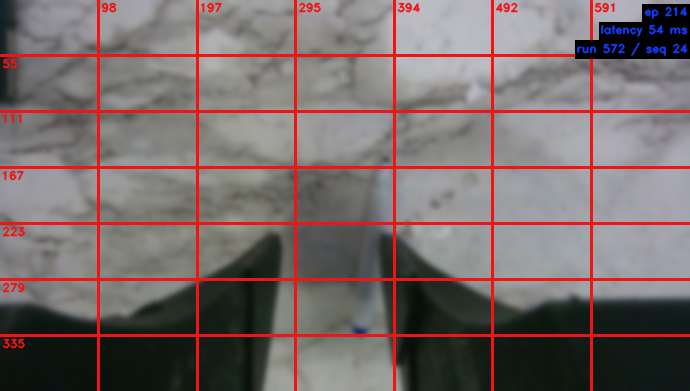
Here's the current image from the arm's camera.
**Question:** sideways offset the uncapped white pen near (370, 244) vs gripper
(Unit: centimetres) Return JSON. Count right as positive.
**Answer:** {"right_cm": 1.7}

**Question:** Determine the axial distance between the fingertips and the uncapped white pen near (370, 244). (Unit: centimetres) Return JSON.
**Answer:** {"answer_cm": 0.6}

